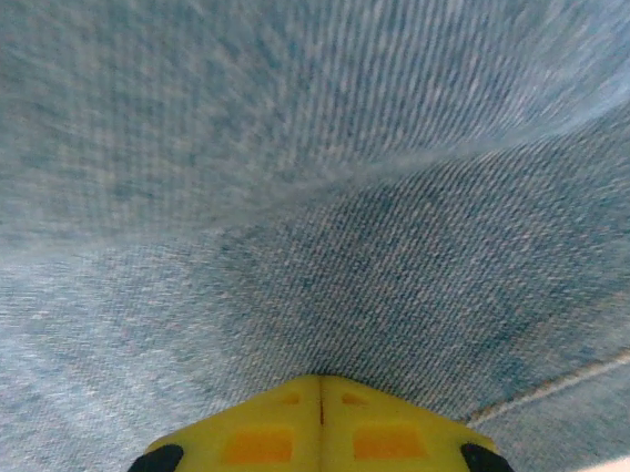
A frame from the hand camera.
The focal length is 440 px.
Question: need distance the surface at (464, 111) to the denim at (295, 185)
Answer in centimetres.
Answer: 3.1 cm

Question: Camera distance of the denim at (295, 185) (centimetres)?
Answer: 7.8 cm

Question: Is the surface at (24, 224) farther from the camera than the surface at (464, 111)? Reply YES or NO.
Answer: YES

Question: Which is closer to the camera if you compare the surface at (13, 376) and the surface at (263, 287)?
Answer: the surface at (263, 287)

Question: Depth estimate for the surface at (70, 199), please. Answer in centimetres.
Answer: 8.5 cm

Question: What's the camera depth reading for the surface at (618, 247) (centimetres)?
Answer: 7.3 cm

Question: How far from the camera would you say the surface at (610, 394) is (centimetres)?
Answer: 8.4 cm

